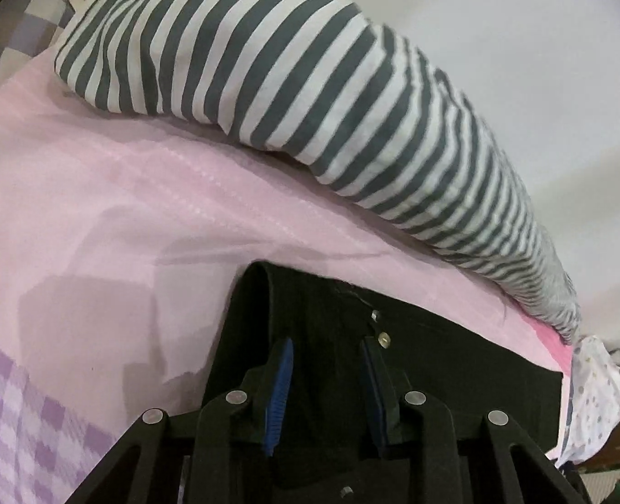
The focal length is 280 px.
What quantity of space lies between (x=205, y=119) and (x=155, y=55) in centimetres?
5.0

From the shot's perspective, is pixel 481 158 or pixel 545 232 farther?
pixel 545 232

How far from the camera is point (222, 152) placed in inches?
6.08

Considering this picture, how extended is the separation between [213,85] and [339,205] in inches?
4.38

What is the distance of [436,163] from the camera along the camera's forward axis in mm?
148

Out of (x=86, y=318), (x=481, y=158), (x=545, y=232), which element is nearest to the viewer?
(x=86, y=318)

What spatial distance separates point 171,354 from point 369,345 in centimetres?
9.0

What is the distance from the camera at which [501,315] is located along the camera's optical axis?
0.290 metres

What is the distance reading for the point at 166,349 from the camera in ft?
0.374

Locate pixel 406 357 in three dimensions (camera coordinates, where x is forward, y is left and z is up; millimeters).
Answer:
(182, -69, -75)

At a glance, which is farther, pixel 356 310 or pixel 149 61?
pixel 356 310

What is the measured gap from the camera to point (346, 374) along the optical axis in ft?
0.472

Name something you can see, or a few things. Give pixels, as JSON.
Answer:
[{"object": "purple checked band", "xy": [8, 409]}, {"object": "plaid pillow", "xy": [44, 12]}]

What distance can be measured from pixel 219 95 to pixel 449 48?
0.869ft

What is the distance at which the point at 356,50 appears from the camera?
0.375 ft

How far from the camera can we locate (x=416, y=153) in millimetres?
142

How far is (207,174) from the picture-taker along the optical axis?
14.8 cm

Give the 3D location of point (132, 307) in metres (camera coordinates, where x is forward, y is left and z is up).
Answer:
(0.112, 0.084, -0.025)
